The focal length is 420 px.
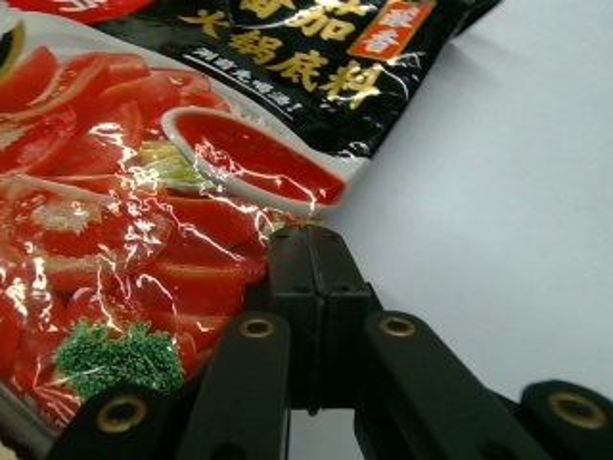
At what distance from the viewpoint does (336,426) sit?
0.100 metres

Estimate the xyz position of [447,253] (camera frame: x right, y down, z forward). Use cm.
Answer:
(4.4, 0.8, 13.7)

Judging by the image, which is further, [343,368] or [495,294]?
[495,294]

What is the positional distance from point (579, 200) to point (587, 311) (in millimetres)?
40

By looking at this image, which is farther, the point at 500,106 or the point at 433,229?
the point at 500,106

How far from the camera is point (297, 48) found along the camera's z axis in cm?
14.6

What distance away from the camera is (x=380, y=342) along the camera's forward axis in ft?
0.221

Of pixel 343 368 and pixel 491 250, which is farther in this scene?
pixel 491 250

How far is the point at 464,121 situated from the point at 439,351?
4.78 inches

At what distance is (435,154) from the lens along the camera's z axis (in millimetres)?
156

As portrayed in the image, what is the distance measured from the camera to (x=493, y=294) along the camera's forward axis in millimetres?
131

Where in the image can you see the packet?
(100, 173)

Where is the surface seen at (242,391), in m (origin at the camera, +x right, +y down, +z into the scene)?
(-0.009, 0.022, 0.055)

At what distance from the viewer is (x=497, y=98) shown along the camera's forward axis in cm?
17.1

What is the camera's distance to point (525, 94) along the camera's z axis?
17.3 centimetres

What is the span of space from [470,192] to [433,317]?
48 millimetres

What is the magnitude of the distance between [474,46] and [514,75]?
0.021 m

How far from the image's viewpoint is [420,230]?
0.459 ft
